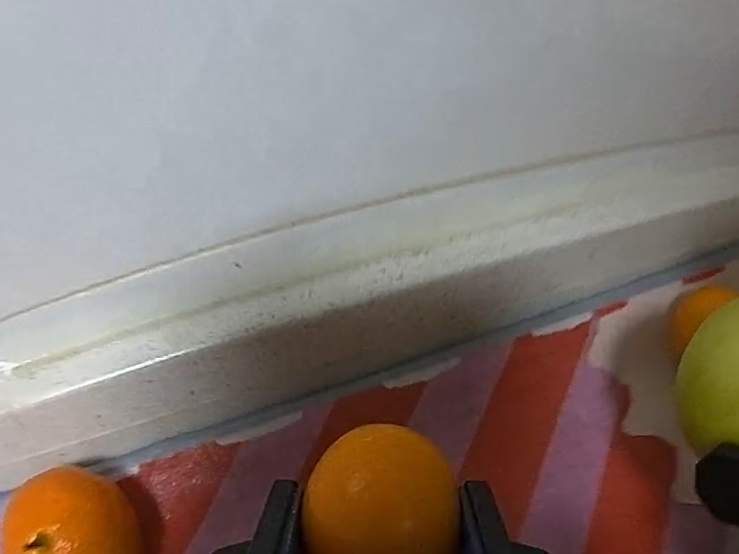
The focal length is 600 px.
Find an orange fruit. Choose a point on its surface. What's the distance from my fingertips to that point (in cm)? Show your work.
Where the fingertips would meet: at (378, 502), depth ≈ 13.1 cm
Orange fruit: at (377, 512), depth ≈ 10.9 cm
Ahead = object depth - fingertip depth = 10.9 - 13.1 = -2.2 cm
Right of the fingertips ≈ 0.0 cm
Down from the fingertips ≈ -0.4 cm
Straight-line distance = sqrt(ahead^2 + right^2 + down^2) = sqrt((-2.2)^2 + 0.0^2 + (-0.4)^2) = 2.2 cm
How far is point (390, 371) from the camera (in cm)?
18.8
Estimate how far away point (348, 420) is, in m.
0.179
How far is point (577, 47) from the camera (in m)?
0.148
